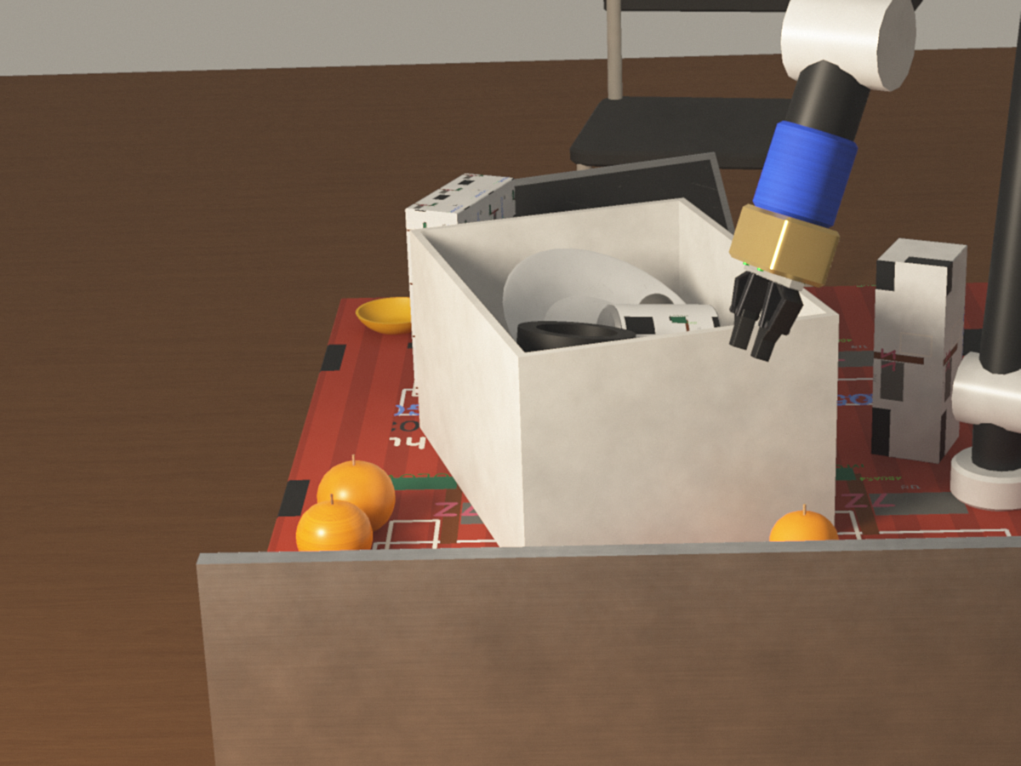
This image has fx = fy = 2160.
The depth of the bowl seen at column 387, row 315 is nine feet.
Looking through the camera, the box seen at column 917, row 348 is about seven feet away.
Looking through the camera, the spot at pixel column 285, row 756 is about six feet away.
